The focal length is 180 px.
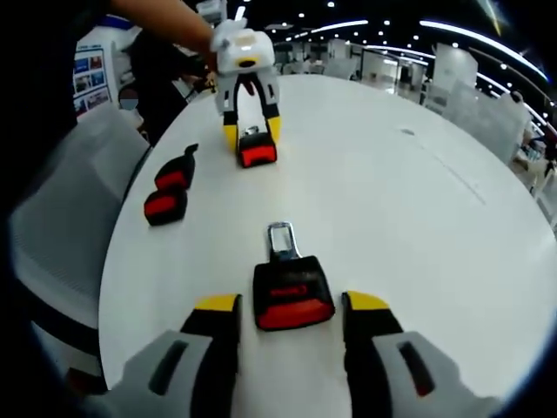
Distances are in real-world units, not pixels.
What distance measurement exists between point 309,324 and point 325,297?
1.9 centimetres

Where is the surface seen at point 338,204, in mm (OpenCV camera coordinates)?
(57, -11, 191)

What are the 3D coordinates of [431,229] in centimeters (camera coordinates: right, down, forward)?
(16.4, 1.6, 16.0)

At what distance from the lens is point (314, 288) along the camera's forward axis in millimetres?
103

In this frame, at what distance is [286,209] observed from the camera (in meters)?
0.189

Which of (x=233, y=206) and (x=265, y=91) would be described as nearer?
(x=233, y=206)

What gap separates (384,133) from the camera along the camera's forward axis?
0.330m

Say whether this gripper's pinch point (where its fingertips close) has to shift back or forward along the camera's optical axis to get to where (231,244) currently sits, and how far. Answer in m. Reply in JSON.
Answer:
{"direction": "forward", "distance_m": 0.037}

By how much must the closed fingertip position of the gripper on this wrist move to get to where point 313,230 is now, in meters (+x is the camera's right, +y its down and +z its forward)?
(0.022, -0.048, 0.044)

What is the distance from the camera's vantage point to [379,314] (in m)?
0.071

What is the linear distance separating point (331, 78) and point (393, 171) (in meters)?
1.336

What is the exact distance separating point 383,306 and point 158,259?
19.2cm

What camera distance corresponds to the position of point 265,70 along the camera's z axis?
0.680 feet

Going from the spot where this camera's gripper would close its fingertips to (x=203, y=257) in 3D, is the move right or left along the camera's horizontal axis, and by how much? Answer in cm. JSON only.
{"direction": "left", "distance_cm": 7.8}

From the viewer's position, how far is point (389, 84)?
384.0cm

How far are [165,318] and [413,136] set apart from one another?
0.546 meters

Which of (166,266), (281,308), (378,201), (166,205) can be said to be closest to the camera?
(281,308)

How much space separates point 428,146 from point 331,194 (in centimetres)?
32.4

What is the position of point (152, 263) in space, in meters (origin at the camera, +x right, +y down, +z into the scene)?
(-0.134, 0.049, 0.147)

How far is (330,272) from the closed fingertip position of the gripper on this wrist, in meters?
0.039

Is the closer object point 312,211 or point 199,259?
point 199,259

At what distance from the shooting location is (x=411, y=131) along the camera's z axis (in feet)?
1.175

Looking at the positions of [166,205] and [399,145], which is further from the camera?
[399,145]

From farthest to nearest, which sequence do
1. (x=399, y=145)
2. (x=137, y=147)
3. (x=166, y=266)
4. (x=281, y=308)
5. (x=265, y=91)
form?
(x=137, y=147), (x=399, y=145), (x=265, y=91), (x=166, y=266), (x=281, y=308)

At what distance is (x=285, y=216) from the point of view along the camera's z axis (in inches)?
7.19

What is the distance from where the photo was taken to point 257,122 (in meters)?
0.379

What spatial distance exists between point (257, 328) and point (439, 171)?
0.359m
